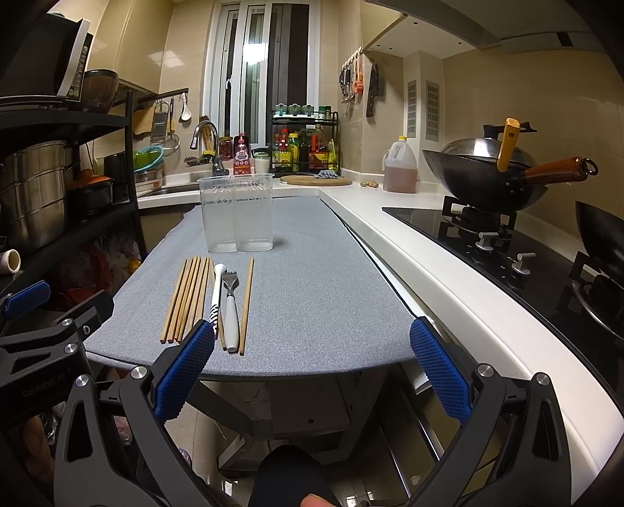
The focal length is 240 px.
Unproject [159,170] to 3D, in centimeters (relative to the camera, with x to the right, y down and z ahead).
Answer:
(-92.1, -51.5, 117.1)

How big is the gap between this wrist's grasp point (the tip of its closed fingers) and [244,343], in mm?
151

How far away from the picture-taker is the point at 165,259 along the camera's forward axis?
17.12 inches

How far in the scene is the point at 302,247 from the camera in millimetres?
503

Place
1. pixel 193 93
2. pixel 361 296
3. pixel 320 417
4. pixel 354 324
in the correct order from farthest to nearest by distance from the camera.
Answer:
pixel 193 93
pixel 320 417
pixel 361 296
pixel 354 324

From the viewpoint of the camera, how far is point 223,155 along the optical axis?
4.354ft

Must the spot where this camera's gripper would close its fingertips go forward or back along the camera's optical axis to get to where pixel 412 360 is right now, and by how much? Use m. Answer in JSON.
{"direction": "forward", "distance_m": 0.101}

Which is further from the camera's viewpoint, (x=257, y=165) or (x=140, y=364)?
(x=257, y=165)

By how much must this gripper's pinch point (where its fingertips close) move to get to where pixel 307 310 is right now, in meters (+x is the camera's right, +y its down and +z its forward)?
(-0.007, 0.036, 0.181)

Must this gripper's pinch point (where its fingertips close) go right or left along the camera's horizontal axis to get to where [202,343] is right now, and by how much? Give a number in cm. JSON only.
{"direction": "left", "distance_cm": 5.1}

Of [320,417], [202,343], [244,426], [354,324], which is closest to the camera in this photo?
[202,343]

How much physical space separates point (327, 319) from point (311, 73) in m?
1.610

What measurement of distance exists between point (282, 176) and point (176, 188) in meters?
0.649

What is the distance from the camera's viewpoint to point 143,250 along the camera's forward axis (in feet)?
2.911

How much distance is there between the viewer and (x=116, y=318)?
0.249 m

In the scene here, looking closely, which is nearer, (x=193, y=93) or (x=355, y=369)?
(x=355, y=369)

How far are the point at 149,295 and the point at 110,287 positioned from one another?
25.58 inches

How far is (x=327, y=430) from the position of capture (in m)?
0.435

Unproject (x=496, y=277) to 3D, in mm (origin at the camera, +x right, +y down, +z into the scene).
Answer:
(262, 30, 264)

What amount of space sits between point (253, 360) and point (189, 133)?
1.501m

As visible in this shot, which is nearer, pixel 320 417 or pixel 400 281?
pixel 400 281

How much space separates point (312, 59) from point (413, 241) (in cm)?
153.5

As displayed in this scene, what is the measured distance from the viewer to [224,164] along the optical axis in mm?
1338

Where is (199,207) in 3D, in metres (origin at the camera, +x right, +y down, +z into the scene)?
(-0.440, -0.188, 0.850)

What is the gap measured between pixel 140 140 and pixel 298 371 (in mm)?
1706

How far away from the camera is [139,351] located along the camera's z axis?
8.15 inches

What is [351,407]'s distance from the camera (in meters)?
0.458
